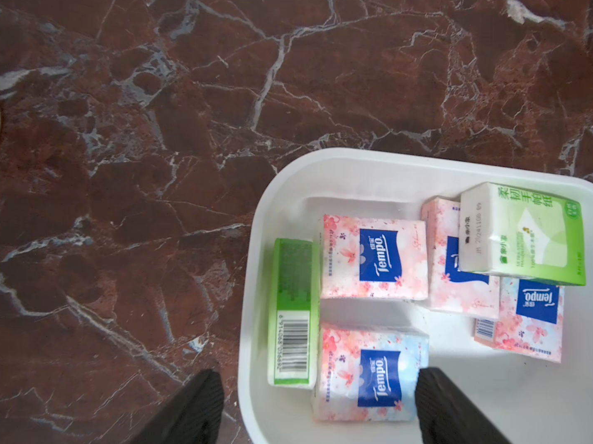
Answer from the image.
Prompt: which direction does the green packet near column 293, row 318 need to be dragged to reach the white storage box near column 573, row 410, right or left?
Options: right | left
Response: right

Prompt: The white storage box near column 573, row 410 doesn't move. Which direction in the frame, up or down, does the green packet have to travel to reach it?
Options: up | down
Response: down

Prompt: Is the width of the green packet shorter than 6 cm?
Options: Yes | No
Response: Yes

